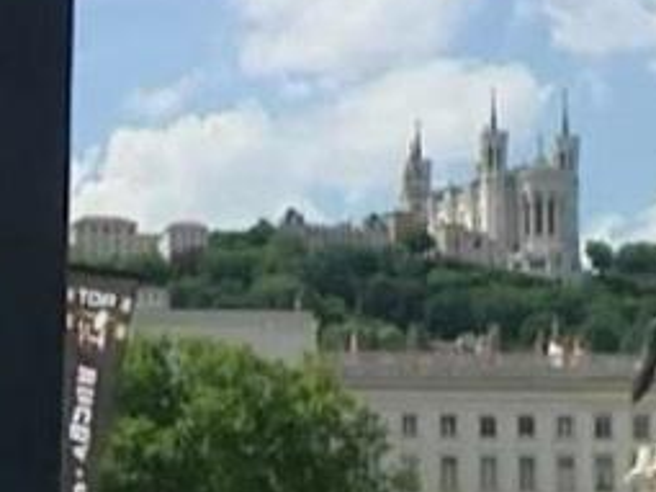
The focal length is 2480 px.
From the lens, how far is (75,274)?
20.6 meters

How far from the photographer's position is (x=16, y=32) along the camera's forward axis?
5762mm

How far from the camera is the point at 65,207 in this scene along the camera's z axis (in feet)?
18.9

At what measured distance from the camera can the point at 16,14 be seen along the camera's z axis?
5.77 meters

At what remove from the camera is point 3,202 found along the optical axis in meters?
5.75

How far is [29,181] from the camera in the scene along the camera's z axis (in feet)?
18.9

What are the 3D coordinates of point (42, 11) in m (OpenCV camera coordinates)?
(-0.66, -0.55, 5.77)

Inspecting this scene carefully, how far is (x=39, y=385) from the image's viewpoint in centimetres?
570

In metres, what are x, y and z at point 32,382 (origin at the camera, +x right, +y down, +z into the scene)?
(-0.68, 0.31, 5.70)

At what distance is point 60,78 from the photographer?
5752mm

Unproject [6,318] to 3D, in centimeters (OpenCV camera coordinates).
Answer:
(-75, 17, 573)

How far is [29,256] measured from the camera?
574cm
